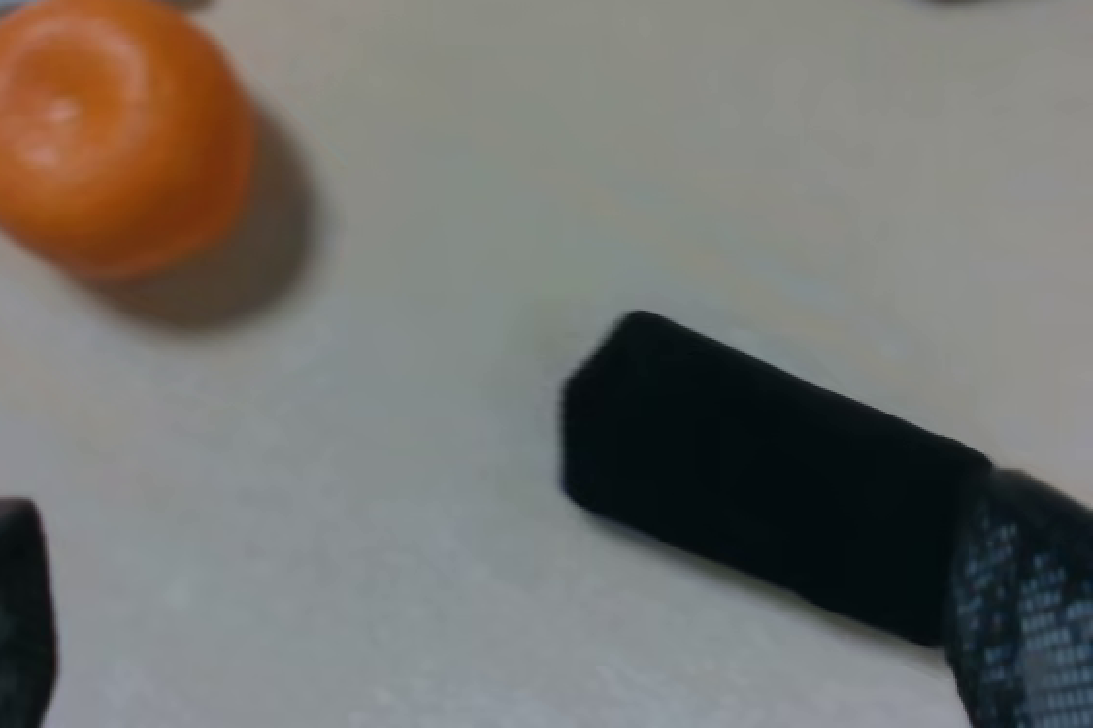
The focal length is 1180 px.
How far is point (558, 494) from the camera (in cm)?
33.8
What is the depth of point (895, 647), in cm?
33.8
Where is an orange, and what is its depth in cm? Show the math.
Pixel: (103, 121)
Opposite edges: (36, 2), (167, 265)
Span in the image = sqrt((167 - 36)^2 + (265 - 2)^2) = 294 px
Actual span ≈ 7.1 cm
Depth = focal length * actual span / span in the image = 1180 * 7.1 / 294 = 28.5 cm
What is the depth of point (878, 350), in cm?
35.0
